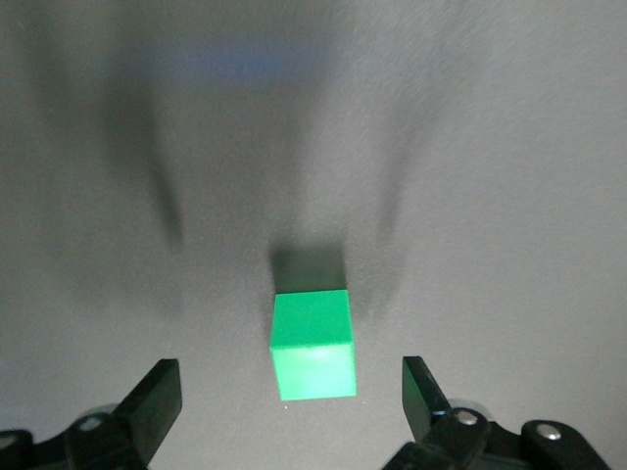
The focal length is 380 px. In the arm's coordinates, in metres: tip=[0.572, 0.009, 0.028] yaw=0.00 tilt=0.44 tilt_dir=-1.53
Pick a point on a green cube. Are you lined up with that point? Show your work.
Green cube: pixel (312, 347)
Where the gripper would land: (292, 381)
Error right in the picture ≈ 0.009 m
Error up in the picture ≈ 0.019 m
Picture right, in the arm's axes = (cos(yaw), sin(yaw)) = (cos(0.00), sin(0.00)) = (1.000, 0.000)
Picture up, in the arm's axes = (-sin(yaw), cos(yaw)) = (0.000, 1.000)
Move = error right * picture right + error up * picture up = 0.009 * (1.000, 0.000) + 0.019 * (0.000, 1.000) = (0.009, 0.019) m
Goal = tip + move = (0.572, 0.009) + (0.009, 0.019) = (0.581, 0.028) m
Distance to move = sqrt(0.009^2 + 0.019^2) = 0.021 m
Lined up (within 0.02 m)? 0.021 >= 0.02, so no
